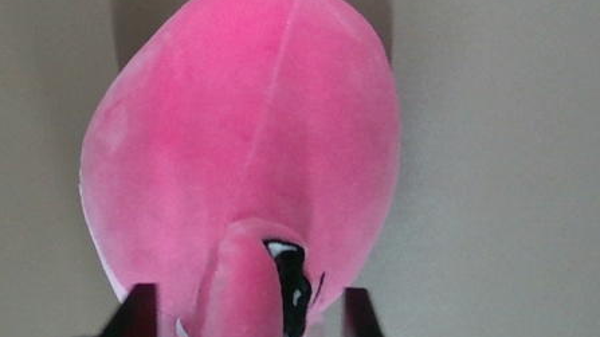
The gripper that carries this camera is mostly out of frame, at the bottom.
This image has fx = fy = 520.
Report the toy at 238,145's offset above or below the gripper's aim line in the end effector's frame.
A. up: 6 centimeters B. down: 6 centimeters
A

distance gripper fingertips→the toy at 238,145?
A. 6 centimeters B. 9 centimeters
A

